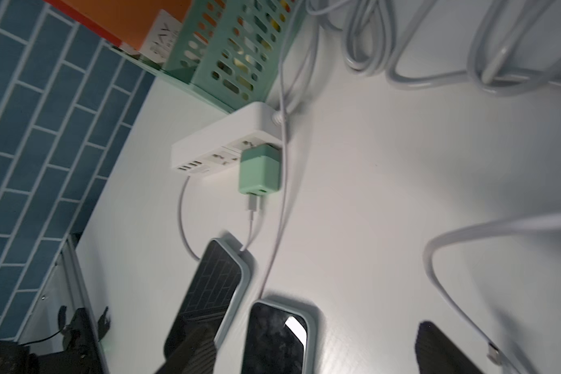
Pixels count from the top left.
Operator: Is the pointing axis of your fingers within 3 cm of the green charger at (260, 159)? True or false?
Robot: False.
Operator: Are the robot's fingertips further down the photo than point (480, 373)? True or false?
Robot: False.
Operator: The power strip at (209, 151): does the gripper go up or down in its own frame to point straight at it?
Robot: In the tool frame, pointing straight at the power strip at (209, 151) requires the gripper to move down.
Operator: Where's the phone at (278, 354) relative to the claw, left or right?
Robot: Left, as far as I can tell.
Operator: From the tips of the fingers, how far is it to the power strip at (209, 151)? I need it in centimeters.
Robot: Something like 24 cm.
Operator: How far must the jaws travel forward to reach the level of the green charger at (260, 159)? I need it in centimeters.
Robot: The green charger at (260, 159): 19 cm.
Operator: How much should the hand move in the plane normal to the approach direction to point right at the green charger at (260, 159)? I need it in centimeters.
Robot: Move the gripper 5 cm left and 2 cm down.
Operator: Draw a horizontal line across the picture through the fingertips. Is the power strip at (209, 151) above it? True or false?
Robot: True.
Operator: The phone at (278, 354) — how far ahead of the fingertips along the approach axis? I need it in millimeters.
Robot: Approximately 77 mm.
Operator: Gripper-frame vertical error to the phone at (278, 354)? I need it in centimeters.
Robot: For the arm to point straight at the phone at (278, 354), its up/down shift in the tool frame is 13 cm down.
